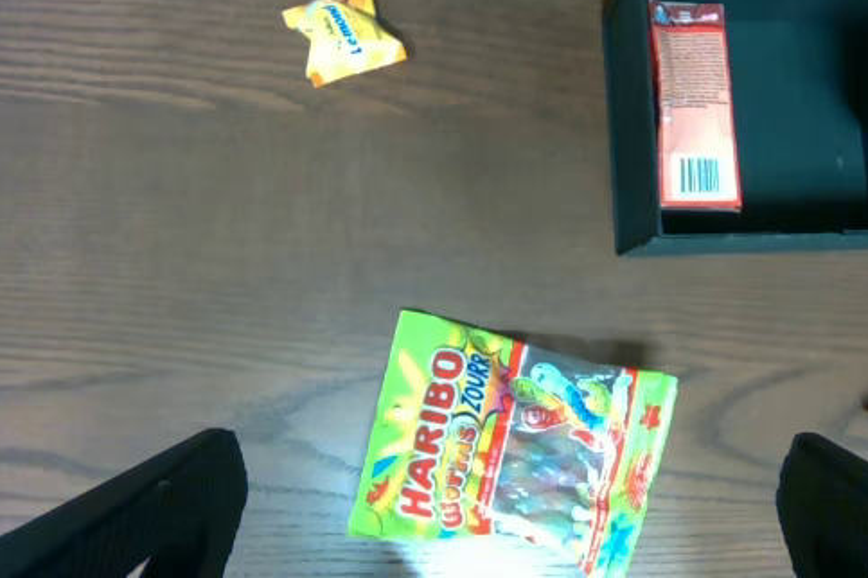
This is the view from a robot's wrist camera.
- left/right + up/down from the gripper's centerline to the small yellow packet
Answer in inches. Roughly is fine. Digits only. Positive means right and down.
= (-4, -1)
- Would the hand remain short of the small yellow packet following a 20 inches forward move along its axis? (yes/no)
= no
